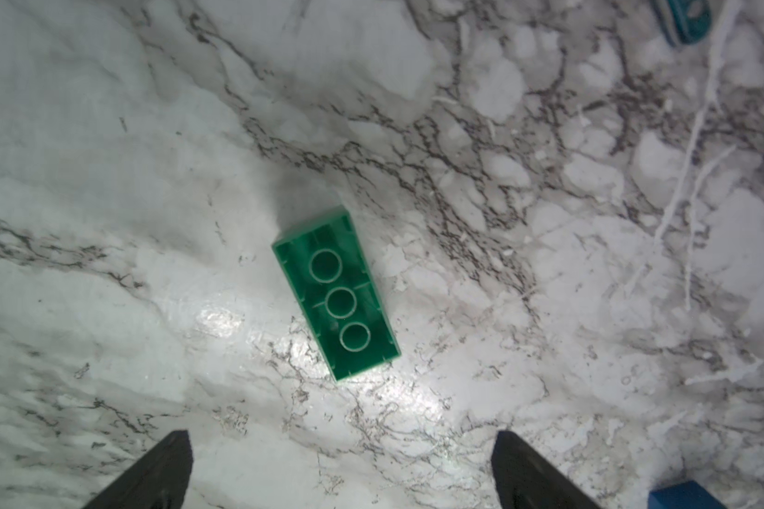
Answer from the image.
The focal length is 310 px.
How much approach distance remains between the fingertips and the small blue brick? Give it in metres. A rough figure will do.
0.05
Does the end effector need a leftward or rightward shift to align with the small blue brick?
right
